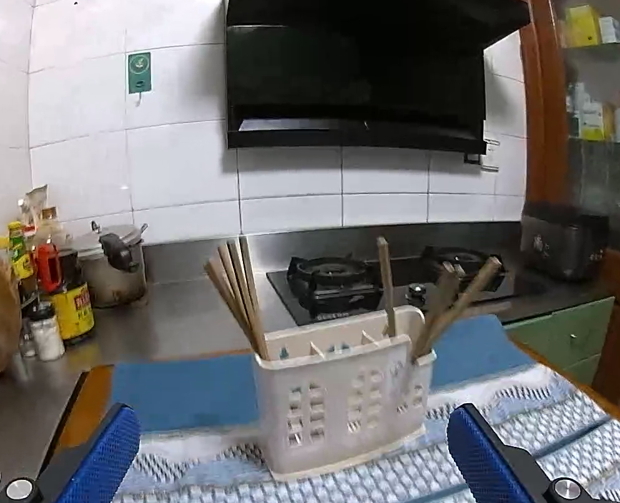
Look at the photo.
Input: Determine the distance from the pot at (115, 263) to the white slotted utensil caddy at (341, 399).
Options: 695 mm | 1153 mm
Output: 695 mm
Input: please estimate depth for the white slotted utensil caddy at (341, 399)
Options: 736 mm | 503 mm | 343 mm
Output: 343 mm
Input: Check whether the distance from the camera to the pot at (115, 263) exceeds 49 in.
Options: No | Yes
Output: No
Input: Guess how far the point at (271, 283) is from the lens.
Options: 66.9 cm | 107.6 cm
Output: 107.6 cm
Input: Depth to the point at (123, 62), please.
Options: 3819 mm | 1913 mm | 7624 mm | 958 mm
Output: 958 mm
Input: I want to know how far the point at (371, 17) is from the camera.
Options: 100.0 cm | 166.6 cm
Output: 100.0 cm
